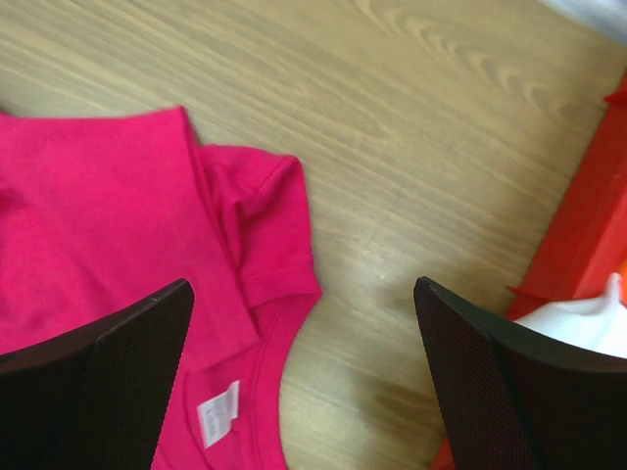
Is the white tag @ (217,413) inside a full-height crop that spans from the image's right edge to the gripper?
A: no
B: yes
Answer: A: no
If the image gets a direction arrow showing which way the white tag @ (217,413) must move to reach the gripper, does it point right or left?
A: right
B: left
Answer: A: right
